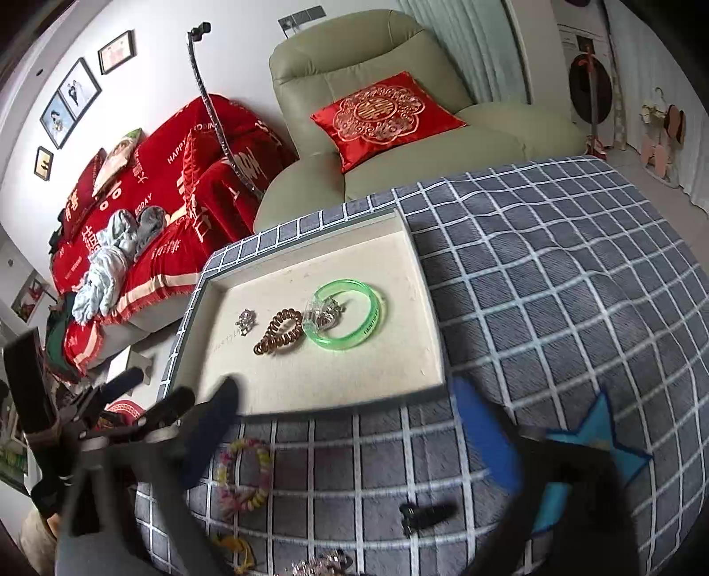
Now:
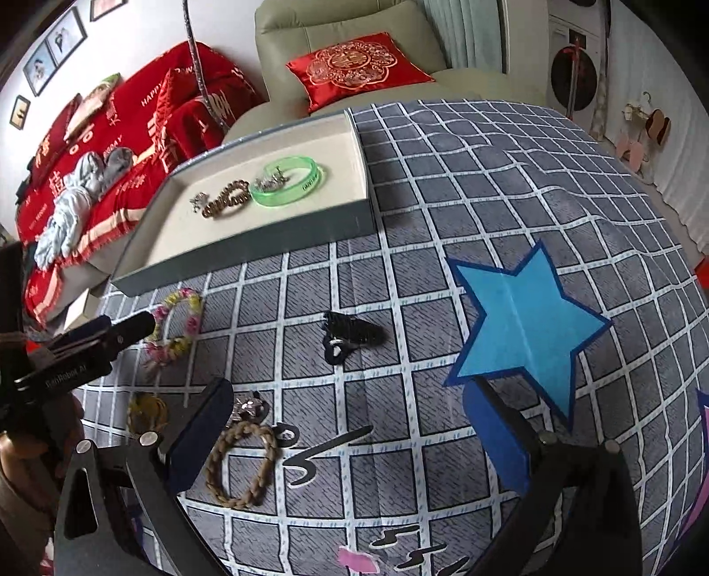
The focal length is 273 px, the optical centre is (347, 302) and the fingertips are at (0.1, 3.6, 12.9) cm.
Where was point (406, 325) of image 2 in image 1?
[474, 499]
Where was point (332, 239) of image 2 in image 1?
[403, 405]
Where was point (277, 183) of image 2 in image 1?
[333, 317]
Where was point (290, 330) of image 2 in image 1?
[369, 502]
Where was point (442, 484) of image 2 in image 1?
out of view
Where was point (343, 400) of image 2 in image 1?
[417, 559]
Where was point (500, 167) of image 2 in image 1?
[568, 281]
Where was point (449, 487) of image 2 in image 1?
out of view
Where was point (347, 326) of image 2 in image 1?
[424, 514]
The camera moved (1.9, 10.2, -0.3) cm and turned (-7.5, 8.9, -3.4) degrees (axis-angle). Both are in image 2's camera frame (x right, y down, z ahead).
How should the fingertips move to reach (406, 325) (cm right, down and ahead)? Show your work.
Match in image 1: (474, 499)
Lens distortion: too large to triangulate
Depth by eye ≈ 16.2 cm
Right of the camera = (x - centre x) × depth / focal length = (406 - 347) × 16.2 / 273 = 3.5 cm
Down from the camera = (y - centre y) × depth / focal length = (325 - 302) × 16.2 / 273 = 1.4 cm
From the fingertips = (right, down, depth) - fingertips = (3.5, 1.4, 16.2) - (0.1, 3.6, 12.9) = (3.4, -2.2, 3.3) cm
Would the fingertips close on that exact spot? no
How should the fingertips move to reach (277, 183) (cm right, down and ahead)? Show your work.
Match in image 1: (333, 317)
Lens distortion: too large to triangulate
Depth by eye ≈ 26.0 cm
Right of the camera ≈ -7.3 cm
Down from the camera ≈ -12.5 cm
From the fingertips = (right, down, depth) - fingertips = (-7.3, -12.5, 26.0) - (0.1, 3.6, 12.9) = (-7.4, -16.1, 13.1) cm
Would the fingertips close on that exact spot? no
